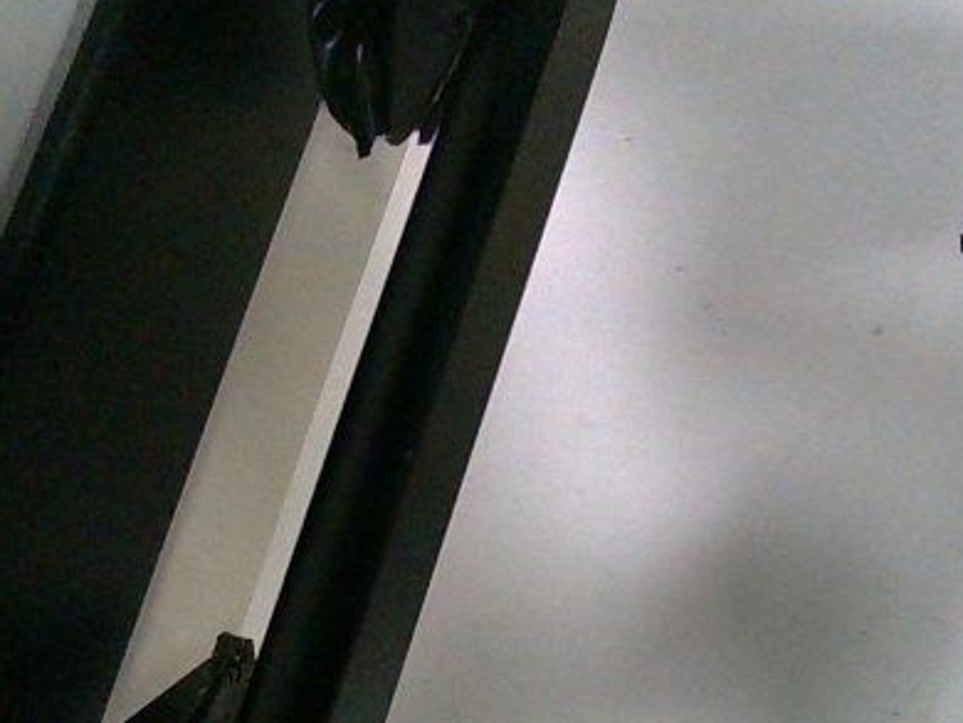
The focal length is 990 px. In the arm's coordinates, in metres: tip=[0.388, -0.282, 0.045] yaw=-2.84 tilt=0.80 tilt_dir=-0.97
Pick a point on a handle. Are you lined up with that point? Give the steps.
Handle: at (430, 418)
Where the gripper would land if it went straight down: (739, 677)
Offset right in the image: about -0.014 m
Offset up in the image: about 0.020 m
Image right, in the arm's axes = (cos(yaw), sin(yaw)) = (cos(-2.84), sin(-2.84)) = (-0.955, -0.297)
Image up, in the arm's axes = (-sin(yaw), cos(yaw)) = (0.297, -0.955)
Move = offset right * image right + offset up * image up = -0.014 * (-0.955, -0.297) + 0.020 * (0.297, -0.955) = (0.019, -0.015) m
New position = tip + move = (0.388, -0.282) + (0.019, -0.015) = (0.407, -0.297) m
Length of the move = sqrt(0.019^2 + (-0.015)^2) = 0.024 m
Lined up (within 0.02 m)? 0.024 >= 0.02, so no
